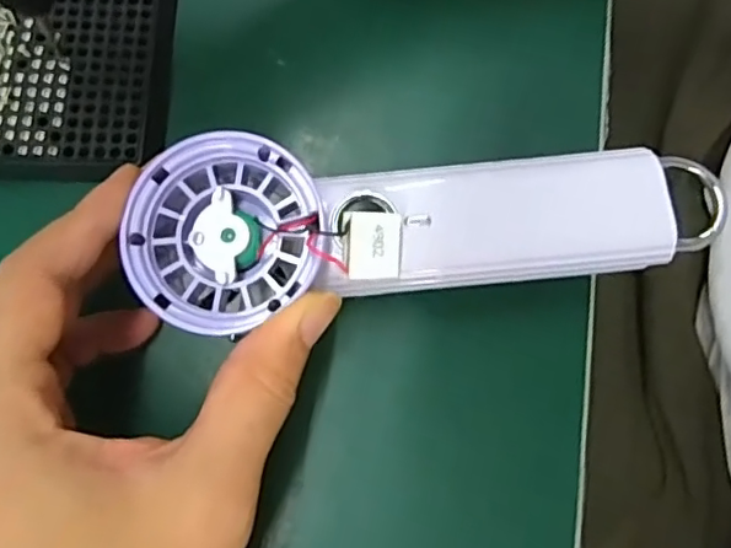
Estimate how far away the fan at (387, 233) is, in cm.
21.9
